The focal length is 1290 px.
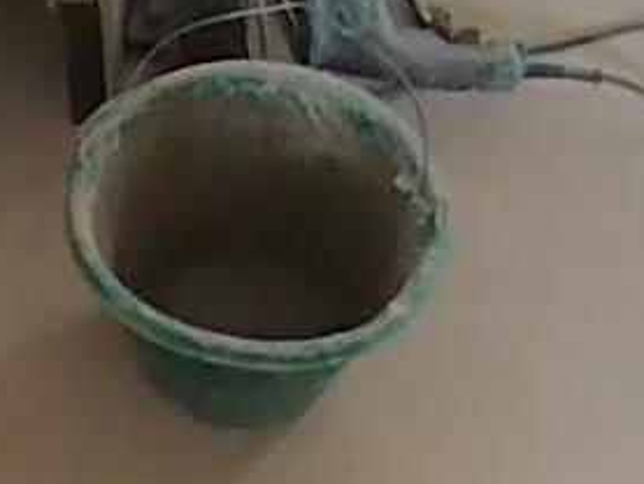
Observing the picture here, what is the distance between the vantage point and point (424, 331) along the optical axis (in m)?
1.063

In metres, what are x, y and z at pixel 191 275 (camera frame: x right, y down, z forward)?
(-0.094, 0.024, 0.927)

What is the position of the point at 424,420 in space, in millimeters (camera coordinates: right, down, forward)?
(76, 135, 1013)

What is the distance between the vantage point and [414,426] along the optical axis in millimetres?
1003

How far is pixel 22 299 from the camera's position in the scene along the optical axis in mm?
1076

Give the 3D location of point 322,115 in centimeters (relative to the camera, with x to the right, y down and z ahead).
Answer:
(-0.1, -9.7, 98.8)

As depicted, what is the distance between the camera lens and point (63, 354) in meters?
1.044

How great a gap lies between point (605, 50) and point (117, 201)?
61.9cm

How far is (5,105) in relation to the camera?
121.8cm

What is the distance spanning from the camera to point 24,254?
109.8 cm

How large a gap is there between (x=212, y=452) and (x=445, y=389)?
0.200 metres

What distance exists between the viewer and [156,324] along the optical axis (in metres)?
0.841

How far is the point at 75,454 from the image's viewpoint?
0.981 metres

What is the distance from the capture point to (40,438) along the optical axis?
3.234 feet
